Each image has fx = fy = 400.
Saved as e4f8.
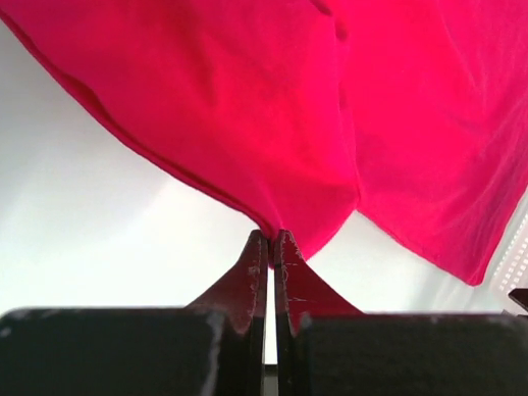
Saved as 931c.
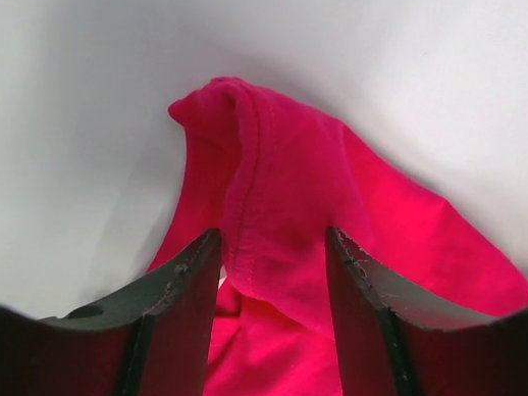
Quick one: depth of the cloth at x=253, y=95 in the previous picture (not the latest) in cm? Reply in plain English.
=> The image puts the cloth at x=253, y=95 in the previous picture (not the latest) at a depth of 19.8 cm.
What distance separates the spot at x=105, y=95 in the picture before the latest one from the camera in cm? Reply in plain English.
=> The spot at x=105, y=95 in the picture before the latest one is at a depth of 16.2 cm.
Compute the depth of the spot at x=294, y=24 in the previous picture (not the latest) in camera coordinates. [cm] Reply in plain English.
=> The camera depth at the spot at x=294, y=24 in the previous picture (not the latest) is 19.5 cm.
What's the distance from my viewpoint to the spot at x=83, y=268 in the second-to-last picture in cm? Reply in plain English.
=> The z-distance from the camera to the spot at x=83, y=268 in the second-to-last picture is 19.9 cm.
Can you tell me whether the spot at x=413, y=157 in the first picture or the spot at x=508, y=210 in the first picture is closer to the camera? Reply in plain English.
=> Between the spot at x=413, y=157 in the first picture and the spot at x=508, y=210 in the first picture, the lens is nearest to the spot at x=413, y=157 in the first picture.
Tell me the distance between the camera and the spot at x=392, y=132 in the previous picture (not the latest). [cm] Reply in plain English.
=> From the look of it, the spot at x=392, y=132 in the previous picture (not the latest) is 30.3 cm from the camera.
